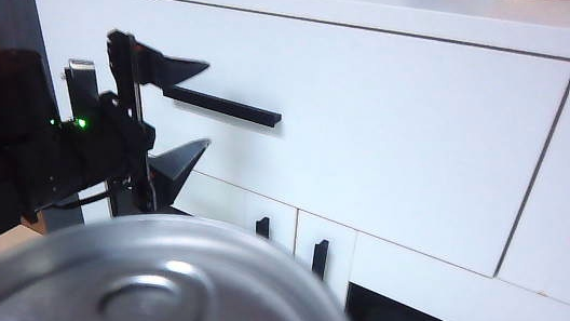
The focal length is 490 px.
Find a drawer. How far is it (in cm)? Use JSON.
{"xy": [403, 142], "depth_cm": 43.2}
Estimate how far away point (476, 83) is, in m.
0.373
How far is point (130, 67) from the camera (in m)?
0.393
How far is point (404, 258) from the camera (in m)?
0.489
